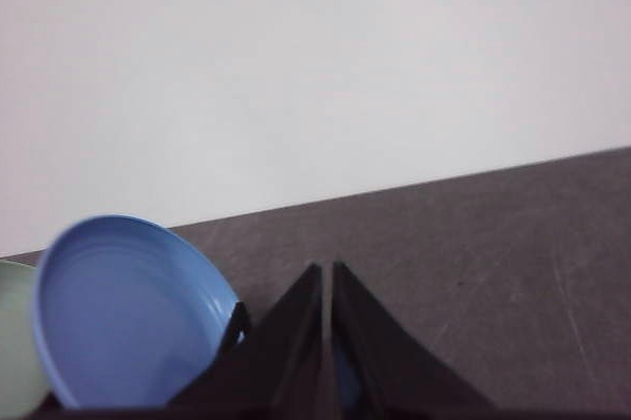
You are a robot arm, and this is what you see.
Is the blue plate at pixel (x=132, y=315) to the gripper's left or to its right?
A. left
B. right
A.
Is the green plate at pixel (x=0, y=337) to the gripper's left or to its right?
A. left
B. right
A.
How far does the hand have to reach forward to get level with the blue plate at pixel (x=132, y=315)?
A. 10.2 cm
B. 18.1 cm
B.
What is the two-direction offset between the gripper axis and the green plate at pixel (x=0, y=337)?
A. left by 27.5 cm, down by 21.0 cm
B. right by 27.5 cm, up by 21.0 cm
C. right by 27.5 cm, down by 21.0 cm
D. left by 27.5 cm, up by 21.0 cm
A.
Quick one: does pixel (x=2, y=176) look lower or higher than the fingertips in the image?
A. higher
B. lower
A.
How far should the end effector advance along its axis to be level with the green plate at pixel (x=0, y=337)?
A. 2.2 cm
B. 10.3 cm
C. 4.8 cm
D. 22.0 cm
D.
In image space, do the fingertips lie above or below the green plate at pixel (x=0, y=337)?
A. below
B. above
B.
